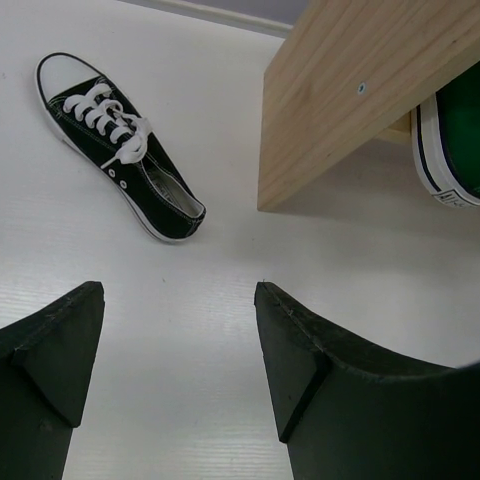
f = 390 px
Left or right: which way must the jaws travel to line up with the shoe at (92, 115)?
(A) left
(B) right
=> A
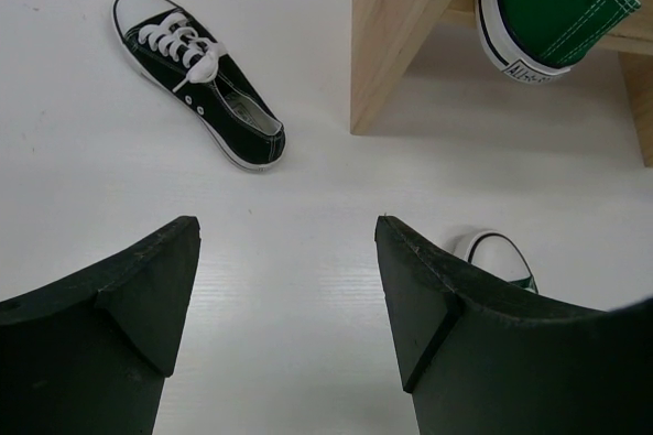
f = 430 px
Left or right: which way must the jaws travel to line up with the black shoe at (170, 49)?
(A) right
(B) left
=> B
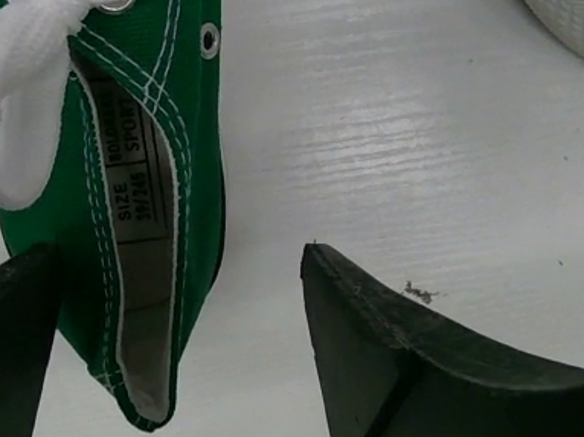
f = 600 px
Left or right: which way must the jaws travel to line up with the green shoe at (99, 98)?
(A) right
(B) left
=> B
